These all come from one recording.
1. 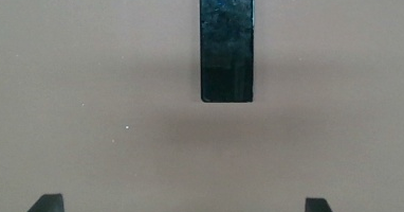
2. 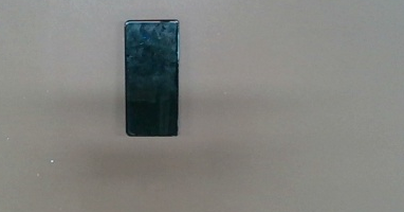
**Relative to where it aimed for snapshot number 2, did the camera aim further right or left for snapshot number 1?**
left

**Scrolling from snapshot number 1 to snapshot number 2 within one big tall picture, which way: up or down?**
up

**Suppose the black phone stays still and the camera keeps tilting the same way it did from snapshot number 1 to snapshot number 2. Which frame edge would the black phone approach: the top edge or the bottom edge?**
the bottom edge

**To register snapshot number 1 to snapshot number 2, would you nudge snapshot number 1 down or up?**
down

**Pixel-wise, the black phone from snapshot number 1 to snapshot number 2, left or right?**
left

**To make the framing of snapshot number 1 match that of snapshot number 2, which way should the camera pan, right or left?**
right

